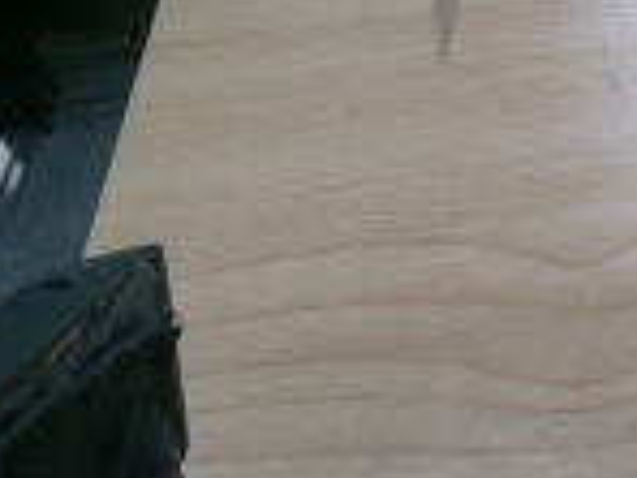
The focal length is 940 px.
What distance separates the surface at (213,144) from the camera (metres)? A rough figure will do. Its depth is about 0.20 metres.
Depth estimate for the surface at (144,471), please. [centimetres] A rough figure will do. Around 9 centimetres.
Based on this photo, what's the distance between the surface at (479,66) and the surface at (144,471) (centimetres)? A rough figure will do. Around 14 centimetres.
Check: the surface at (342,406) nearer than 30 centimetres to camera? yes
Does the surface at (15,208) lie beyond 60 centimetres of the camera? yes
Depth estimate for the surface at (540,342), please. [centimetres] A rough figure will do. About 15 centimetres.
